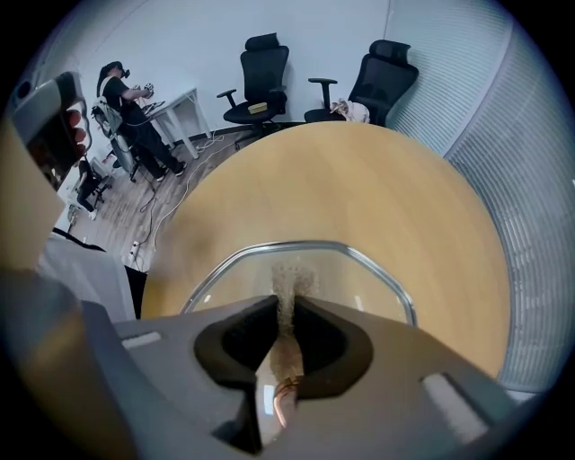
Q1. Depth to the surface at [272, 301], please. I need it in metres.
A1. ~0.096 metres

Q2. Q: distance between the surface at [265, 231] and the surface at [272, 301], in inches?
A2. ~4.2 inches

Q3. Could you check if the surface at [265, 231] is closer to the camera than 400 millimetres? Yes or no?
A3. yes

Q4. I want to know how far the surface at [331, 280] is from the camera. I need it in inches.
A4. ~6.1 inches

